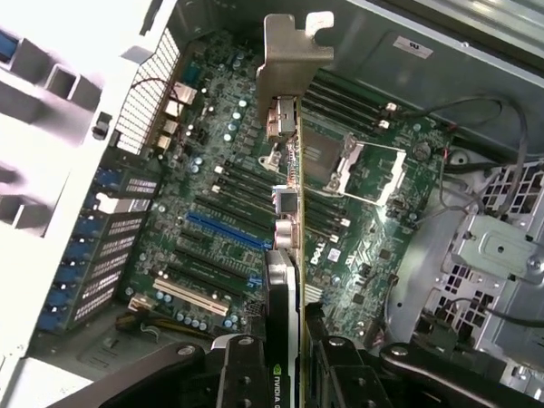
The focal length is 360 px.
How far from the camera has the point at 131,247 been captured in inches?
15.06

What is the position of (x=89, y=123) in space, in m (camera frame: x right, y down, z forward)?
(-0.212, -0.093, 0.407)

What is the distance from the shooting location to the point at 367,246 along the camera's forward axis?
406 millimetres

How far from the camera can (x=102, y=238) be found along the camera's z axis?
290mm

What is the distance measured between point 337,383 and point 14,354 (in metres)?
0.26

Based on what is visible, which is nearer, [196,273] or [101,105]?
[101,105]

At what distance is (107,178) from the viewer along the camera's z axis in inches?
11.06

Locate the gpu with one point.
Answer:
[287,205]

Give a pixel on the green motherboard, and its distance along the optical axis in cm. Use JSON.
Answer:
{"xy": [210, 186], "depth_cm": 39.7}

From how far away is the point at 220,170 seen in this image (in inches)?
14.84

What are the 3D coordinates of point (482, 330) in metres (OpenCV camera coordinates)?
(0.199, 0.120, 0.337)

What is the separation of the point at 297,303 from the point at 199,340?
29.1 cm

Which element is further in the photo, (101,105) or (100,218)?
(100,218)

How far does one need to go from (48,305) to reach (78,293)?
0.076ft

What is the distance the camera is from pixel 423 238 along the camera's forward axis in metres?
0.42

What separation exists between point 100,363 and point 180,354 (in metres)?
0.23

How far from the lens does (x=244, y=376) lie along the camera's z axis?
0.08 metres

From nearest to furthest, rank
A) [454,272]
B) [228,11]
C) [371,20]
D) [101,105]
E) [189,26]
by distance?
[101,105] < [371,20] < [189,26] < [228,11] < [454,272]

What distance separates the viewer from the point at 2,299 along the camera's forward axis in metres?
0.41
